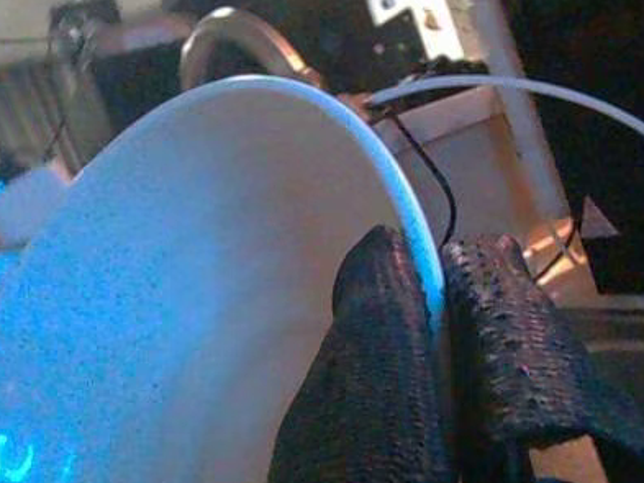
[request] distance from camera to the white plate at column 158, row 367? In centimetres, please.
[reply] 18.7 cm.
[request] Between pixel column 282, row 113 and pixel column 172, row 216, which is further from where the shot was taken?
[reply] Pixel column 172, row 216.
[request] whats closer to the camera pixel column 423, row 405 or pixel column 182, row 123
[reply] Pixel column 423, row 405.
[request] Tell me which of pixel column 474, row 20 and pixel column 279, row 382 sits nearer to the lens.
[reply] Pixel column 279, row 382.
